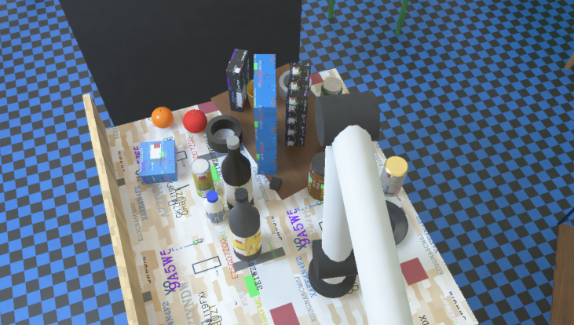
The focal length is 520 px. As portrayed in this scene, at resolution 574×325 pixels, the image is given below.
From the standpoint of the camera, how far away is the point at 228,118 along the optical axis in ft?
5.147

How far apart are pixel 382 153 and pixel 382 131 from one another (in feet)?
2.957

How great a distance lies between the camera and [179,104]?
2147mm

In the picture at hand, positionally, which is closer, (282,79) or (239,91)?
(239,91)

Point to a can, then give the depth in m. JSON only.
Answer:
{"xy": [202, 177], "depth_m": 1.372}

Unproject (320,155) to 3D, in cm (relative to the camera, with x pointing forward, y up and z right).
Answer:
(138.1, 1.8, 9.0)

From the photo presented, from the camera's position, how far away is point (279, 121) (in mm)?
1626

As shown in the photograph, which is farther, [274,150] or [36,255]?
[36,255]

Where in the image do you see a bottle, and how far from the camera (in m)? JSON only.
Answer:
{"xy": [235, 172], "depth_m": 1.279}

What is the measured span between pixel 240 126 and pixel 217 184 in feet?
0.622

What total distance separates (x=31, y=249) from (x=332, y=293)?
4.610 ft

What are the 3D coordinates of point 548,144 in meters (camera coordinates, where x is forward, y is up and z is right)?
(2.421, 0.086, 1.225)

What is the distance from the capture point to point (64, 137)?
94.25 inches

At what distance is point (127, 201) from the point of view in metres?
1.462

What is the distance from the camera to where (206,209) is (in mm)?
1359

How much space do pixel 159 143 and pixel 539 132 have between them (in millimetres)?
1840

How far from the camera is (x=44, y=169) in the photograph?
2297mm

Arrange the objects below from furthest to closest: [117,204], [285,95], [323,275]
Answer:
[285,95] > [117,204] > [323,275]

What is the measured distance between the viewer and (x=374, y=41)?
9.092 ft
